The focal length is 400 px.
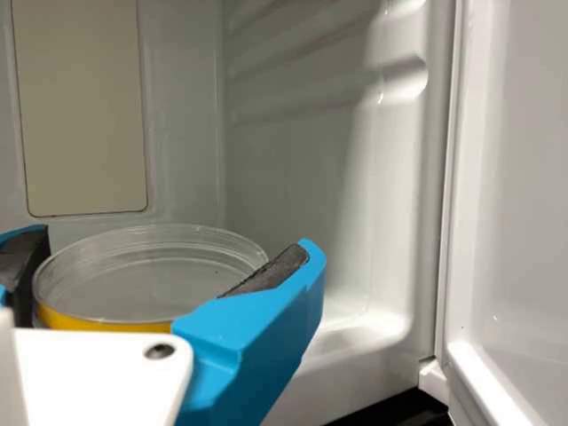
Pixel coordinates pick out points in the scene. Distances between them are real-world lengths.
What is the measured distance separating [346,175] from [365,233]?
41mm

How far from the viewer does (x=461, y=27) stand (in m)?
0.19

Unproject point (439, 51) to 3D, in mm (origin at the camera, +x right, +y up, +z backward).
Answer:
(79, 82, -203)

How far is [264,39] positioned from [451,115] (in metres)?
0.19

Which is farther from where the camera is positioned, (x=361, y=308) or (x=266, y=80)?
(x=266, y=80)

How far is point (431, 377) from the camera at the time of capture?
22.3 centimetres

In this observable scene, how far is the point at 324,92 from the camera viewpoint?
275 mm

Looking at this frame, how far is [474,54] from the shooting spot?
0.18m

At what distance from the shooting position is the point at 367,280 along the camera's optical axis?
24.9 centimetres

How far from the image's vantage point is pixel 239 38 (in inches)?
14.66

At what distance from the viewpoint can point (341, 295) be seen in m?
0.27

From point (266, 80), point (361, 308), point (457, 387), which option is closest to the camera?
point (457, 387)

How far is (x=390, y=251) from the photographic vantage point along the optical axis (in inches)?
9.14

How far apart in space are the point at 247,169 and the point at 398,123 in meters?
0.19

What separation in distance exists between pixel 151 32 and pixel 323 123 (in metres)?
0.21

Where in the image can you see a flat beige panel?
[80,106]

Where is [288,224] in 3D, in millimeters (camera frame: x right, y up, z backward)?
(4, -10, -329)

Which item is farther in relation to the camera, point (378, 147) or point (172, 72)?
point (172, 72)

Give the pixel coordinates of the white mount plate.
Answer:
(98, 373)
